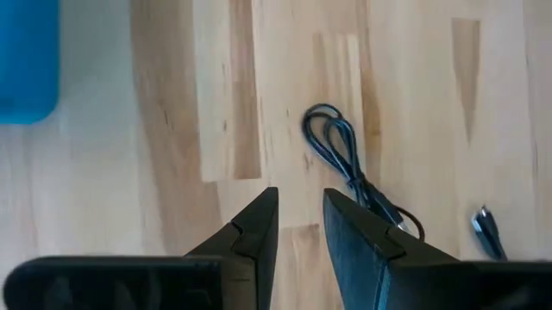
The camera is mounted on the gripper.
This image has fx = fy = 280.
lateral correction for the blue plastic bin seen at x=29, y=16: Left.
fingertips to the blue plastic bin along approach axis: 8.0 centimetres.
